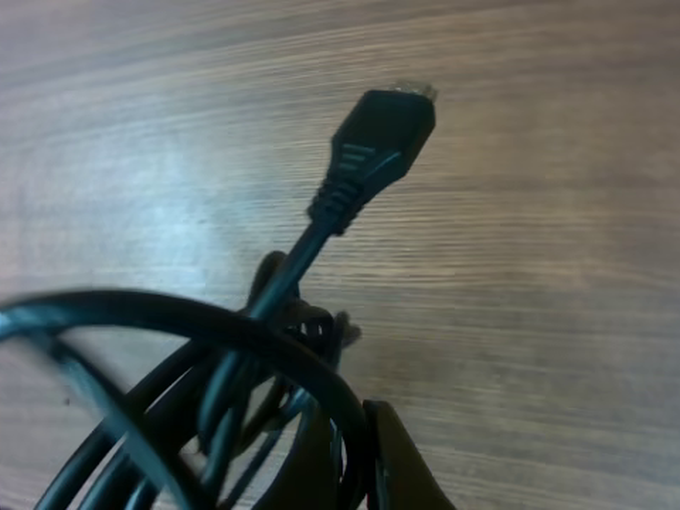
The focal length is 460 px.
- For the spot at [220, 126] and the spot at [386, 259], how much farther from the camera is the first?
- 0.039 m
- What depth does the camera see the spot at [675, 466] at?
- 0.203 m
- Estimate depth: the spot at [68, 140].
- 0.327 m
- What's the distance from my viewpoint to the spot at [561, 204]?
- 0.226 m
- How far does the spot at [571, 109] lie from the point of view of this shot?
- 0.228 m
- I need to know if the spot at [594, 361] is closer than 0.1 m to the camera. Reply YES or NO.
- NO
